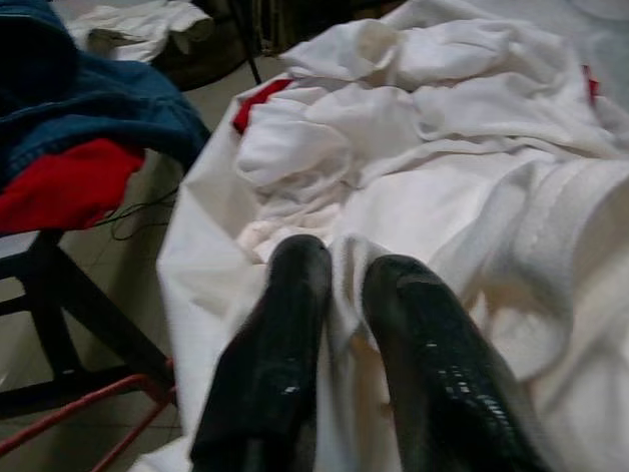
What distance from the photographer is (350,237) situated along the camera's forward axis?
0.342 ft

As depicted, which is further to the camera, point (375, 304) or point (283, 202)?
point (283, 202)

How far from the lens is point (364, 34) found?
0.268 meters

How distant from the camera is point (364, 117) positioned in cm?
25.6

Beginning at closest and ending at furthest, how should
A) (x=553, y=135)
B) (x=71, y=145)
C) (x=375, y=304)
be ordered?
(x=375, y=304)
(x=553, y=135)
(x=71, y=145)

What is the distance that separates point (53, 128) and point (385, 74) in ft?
0.790

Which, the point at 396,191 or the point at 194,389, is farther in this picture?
the point at 396,191

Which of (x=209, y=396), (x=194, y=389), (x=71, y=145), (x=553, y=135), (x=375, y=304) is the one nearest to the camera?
(x=209, y=396)

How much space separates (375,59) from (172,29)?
0.446 m

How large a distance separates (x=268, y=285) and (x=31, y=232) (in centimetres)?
25.7

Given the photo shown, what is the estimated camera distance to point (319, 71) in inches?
10.61

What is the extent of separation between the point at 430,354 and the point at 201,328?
12.6 centimetres

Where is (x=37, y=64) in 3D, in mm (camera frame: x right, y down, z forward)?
(-199, -123, 290)

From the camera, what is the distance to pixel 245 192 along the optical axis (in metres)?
0.231

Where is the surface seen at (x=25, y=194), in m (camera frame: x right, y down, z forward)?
(-0.184, -0.026, 0.257)

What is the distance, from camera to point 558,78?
0.237 m

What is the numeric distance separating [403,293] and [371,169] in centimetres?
18.8

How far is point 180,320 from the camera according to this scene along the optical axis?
169 millimetres

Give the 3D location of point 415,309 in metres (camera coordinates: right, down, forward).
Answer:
(0.017, 0.013, 0.070)

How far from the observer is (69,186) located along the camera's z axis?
0.270 metres

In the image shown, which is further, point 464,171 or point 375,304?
point 464,171

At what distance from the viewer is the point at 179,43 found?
631 millimetres

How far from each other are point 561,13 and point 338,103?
21.8 cm
